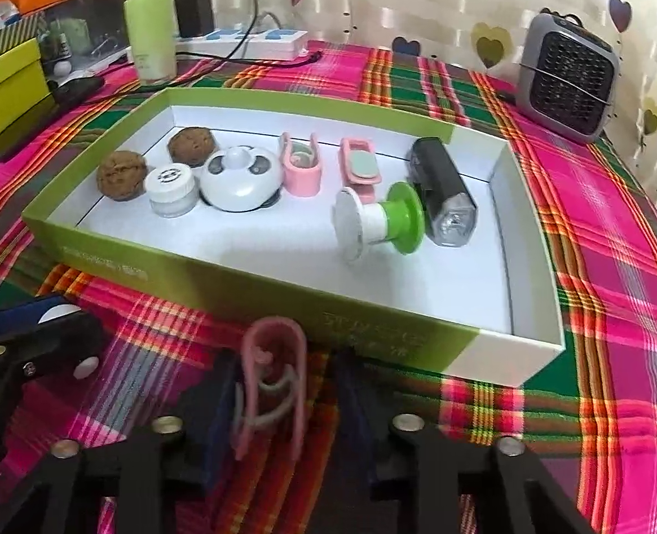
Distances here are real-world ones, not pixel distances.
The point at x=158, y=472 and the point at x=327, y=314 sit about 7.1 cm from each other.
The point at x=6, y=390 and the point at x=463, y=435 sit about 15.2 cm from each other.
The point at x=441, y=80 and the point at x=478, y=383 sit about 36.3 cm from each other.
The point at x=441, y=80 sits 35.9 cm from the camera.
